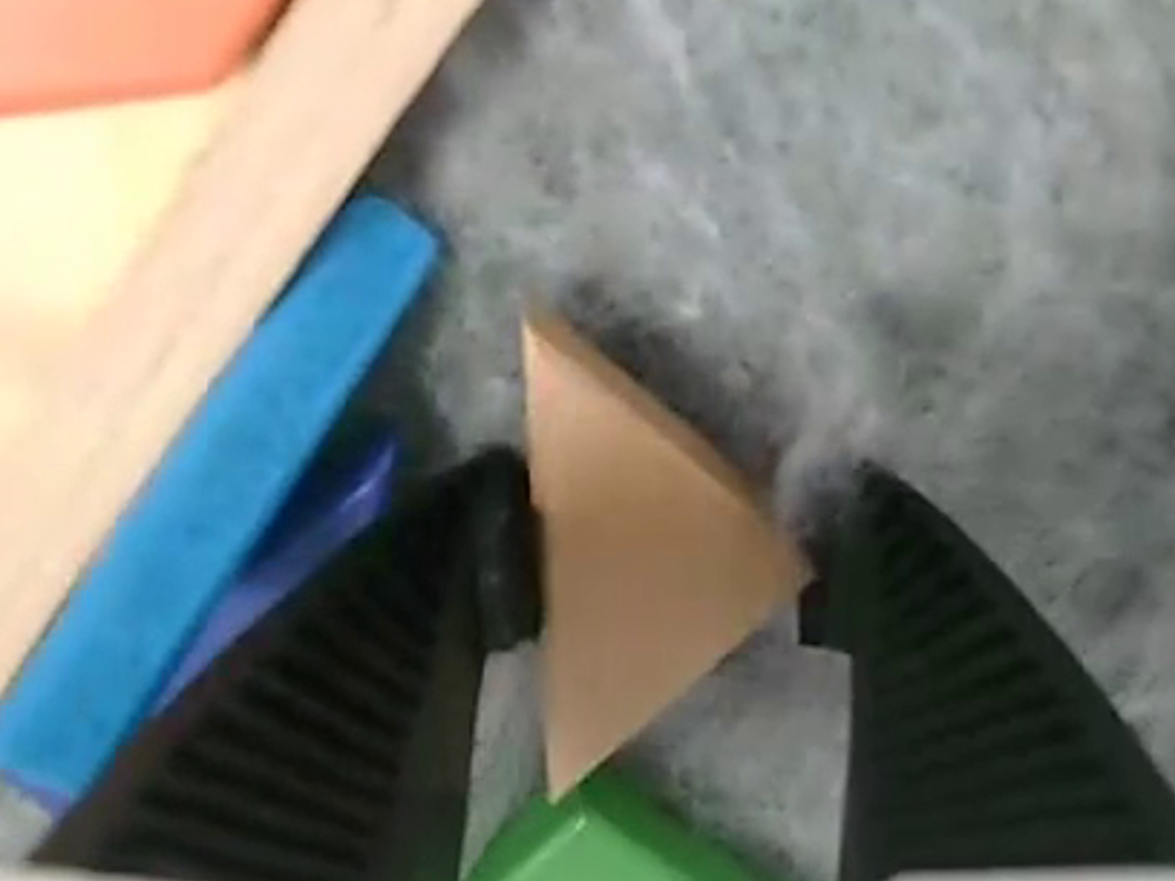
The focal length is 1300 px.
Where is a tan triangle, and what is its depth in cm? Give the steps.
Position in the image: (623, 571)
Edge pixels: (544, 558), (797, 543)
Apparent size = √((797 - 544)² + (558 - 543)²) = 253 px
Physical size ≈ 2.3 cm
Distance = focal length · physical size / apparent size = 1300 · 2.3 / 253 = 11.8 cm
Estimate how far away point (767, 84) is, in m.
0.107
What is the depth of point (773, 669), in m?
0.129
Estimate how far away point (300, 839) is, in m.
0.082
